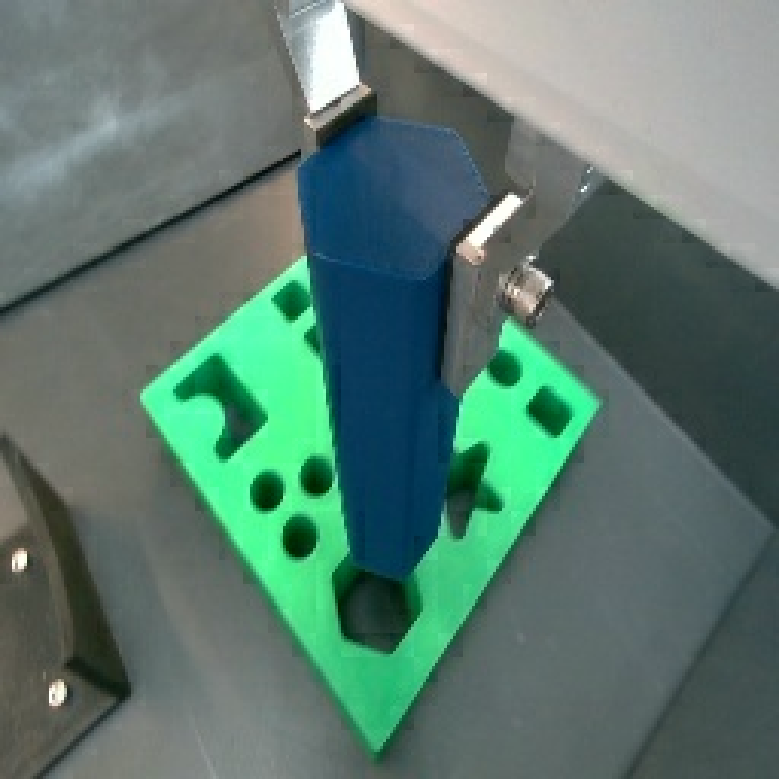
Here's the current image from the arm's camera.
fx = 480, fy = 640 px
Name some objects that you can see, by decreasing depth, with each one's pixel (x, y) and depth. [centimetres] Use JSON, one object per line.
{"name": "green shape sorting board", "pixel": [244, 415], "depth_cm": 36.5}
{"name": "black plastic part", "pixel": [62, 670], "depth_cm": 28.6}

